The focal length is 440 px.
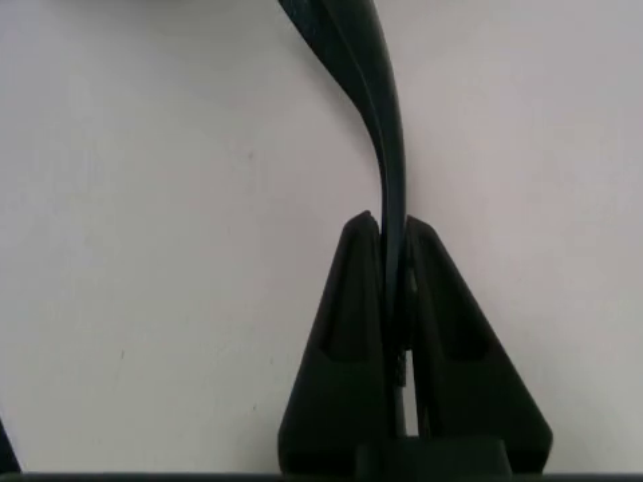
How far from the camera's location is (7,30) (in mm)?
144

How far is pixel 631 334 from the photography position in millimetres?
145

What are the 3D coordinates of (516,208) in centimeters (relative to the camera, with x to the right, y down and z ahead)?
(6.9, -1.2, 15.0)

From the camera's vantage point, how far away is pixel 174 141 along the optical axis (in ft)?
0.464

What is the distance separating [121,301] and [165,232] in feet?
0.076

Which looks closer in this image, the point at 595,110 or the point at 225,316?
the point at 225,316

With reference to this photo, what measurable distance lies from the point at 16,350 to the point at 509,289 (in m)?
0.148

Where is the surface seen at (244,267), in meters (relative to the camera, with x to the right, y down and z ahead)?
(-0.023, 0.008, 0.136)

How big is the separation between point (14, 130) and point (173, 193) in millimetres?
50

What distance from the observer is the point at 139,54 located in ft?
0.480

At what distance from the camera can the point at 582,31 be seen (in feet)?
0.558

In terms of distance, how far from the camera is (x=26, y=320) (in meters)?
0.127

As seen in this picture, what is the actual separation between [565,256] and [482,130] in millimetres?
54

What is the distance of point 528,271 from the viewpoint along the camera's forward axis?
0.145 metres

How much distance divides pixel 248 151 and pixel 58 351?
79 millimetres

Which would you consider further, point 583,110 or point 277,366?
point 583,110

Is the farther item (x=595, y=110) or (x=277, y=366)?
(x=595, y=110)

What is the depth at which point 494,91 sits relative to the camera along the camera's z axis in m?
0.159

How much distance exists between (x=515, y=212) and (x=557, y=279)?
0.091ft

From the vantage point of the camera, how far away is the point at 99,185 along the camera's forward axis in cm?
13.6

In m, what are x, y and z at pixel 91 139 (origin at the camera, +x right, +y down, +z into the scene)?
(-0.070, -0.031, 0.139)
